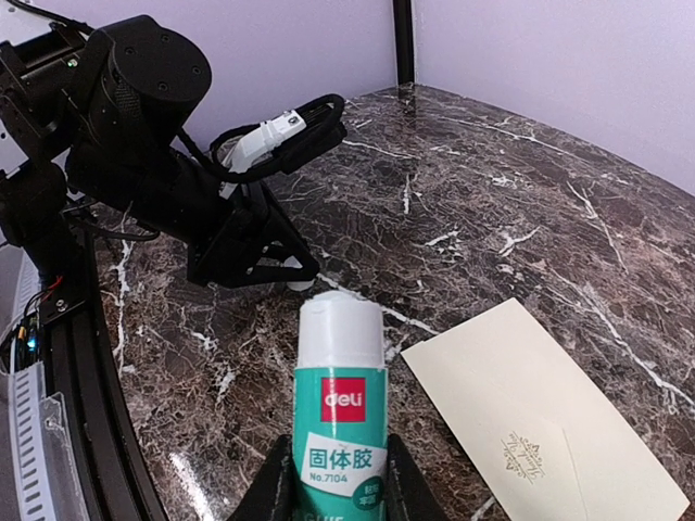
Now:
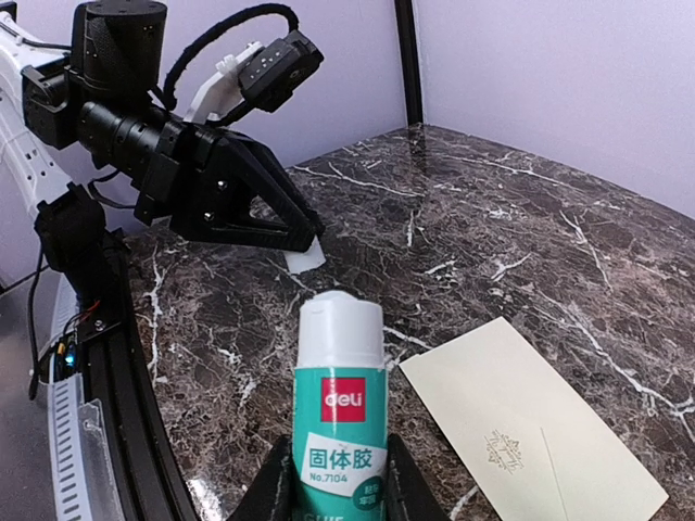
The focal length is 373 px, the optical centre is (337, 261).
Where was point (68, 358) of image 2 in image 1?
[30, 342]
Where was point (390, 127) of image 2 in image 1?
[379, 84]
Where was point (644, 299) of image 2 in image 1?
[660, 283]
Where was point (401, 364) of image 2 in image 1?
[403, 352]
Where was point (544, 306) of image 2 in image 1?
[558, 287]
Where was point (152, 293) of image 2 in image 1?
[119, 266]
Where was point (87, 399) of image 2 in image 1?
[49, 393]
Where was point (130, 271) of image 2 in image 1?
[97, 242]
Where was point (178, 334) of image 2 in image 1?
[147, 315]
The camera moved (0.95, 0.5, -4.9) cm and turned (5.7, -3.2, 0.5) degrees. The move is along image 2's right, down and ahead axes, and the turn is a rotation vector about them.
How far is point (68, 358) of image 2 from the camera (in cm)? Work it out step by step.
Same point in image 1: (30, 342)
Lens distortion: too large to triangulate
Depth by eye ~ 34.8 cm
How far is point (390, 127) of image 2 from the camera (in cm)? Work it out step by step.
Same point in image 1: (379, 84)
Lens distortion: too large to triangulate
Depth by eye ~ 87.2 cm
